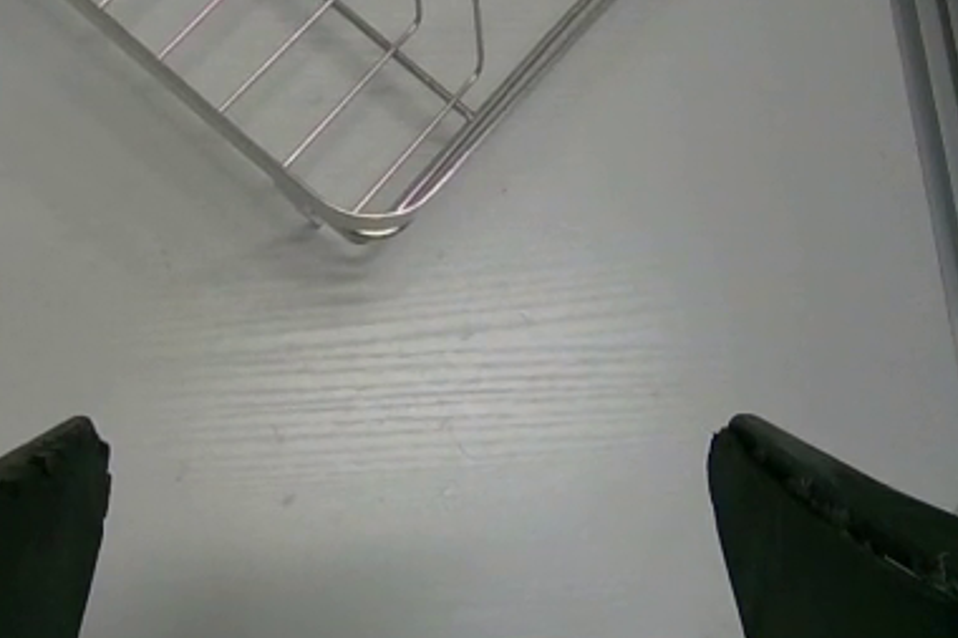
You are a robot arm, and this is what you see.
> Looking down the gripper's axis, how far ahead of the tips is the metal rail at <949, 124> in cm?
24 centimetres
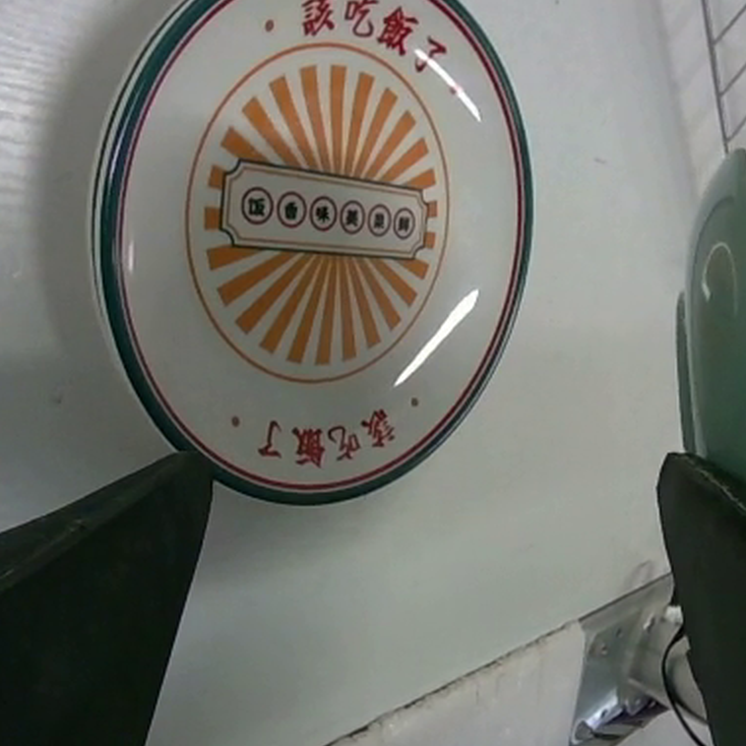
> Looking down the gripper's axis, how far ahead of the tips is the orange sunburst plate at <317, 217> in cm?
12 centimetres
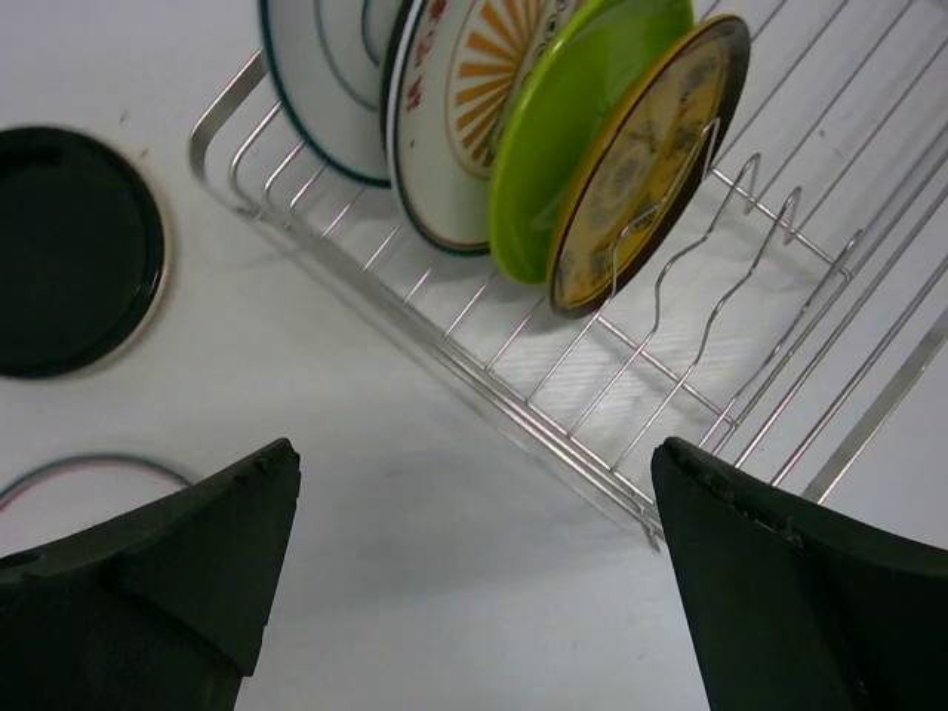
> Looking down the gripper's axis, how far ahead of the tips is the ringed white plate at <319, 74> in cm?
17 centimetres
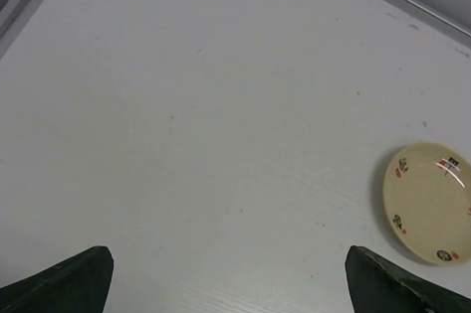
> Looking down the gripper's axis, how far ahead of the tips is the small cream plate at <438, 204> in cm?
22 centimetres
